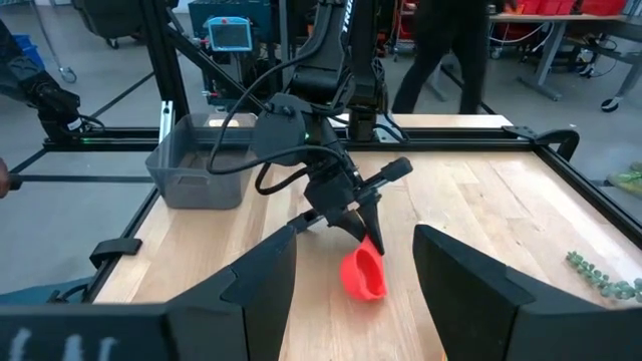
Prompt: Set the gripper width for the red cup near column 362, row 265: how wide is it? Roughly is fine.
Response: I'd say 0.05 m.

